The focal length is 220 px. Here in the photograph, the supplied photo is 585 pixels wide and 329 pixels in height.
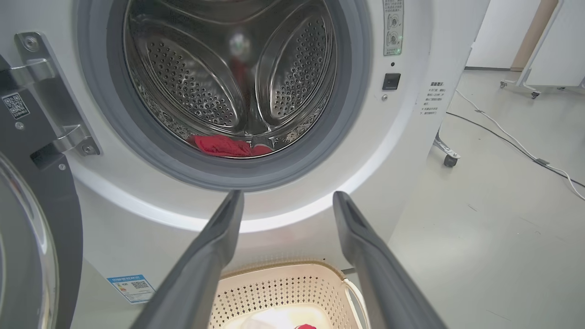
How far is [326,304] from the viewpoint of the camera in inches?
16.46

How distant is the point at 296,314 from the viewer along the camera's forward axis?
0.44 metres

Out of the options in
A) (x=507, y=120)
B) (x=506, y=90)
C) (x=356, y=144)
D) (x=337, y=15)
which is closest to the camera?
(x=337, y=15)

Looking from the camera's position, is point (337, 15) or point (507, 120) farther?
point (507, 120)

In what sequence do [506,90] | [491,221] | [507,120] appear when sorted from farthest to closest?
[506,90], [507,120], [491,221]

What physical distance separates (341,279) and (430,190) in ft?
1.95

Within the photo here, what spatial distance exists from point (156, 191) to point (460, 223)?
31.54 inches

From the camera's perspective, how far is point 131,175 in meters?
0.29

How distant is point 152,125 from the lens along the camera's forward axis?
289 millimetres

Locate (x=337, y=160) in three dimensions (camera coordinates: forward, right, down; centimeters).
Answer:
(33.5, 6.6, 0.1)

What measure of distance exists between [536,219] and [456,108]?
103.8 cm

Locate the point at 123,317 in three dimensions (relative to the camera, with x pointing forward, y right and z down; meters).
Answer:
(0.437, -0.346, 0.321)

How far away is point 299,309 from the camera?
441mm

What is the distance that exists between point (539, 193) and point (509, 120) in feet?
2.70

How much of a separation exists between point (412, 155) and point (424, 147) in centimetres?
2.0

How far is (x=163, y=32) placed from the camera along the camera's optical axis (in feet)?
1.57

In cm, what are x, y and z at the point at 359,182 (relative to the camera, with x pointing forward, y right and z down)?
(34.9, 10.4, 3.5)

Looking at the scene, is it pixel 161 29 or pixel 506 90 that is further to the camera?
pixel 506 90

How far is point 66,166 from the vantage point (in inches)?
8.69

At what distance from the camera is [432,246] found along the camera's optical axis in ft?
1.97

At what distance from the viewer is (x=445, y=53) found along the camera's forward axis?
0.829 feet

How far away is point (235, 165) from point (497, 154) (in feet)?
4.04

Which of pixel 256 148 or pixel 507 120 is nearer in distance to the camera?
pixel 256 148
